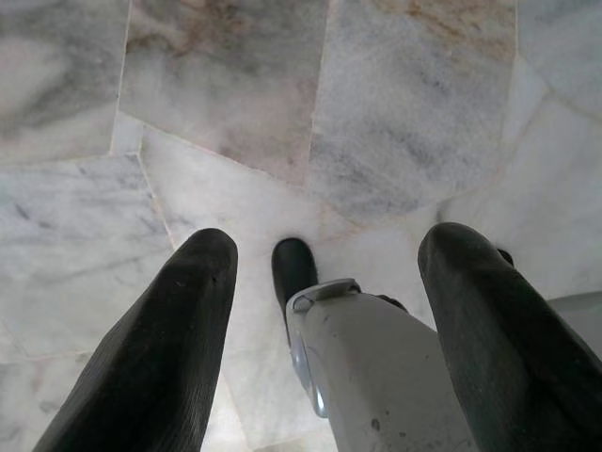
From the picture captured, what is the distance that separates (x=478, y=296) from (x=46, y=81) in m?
0.71

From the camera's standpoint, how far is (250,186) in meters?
0.61

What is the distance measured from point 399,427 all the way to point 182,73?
0.60 meters

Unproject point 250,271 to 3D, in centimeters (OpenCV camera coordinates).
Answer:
(-8.7, 7.1, 61.8)

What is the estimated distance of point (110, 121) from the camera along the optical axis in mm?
589

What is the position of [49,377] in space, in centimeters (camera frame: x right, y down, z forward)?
(-42.6, 24.8, 63.1)

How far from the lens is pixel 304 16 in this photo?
0.59m

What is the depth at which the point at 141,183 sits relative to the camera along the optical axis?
60.1cm

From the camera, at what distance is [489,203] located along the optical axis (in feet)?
2.08

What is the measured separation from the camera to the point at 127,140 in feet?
1.95

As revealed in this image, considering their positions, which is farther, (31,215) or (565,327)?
(31,215)

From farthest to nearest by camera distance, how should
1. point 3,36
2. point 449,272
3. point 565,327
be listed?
point 3,36
point 449,272
point 565,327

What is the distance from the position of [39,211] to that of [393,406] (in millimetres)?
649

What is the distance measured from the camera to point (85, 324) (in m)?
0.62

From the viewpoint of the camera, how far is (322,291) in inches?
12.72

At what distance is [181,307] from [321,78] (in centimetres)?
59.3

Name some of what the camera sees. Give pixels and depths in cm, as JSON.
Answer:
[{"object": "silver leg", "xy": [376, 377], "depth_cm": 16.3}]

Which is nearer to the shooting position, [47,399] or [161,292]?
[161,292]
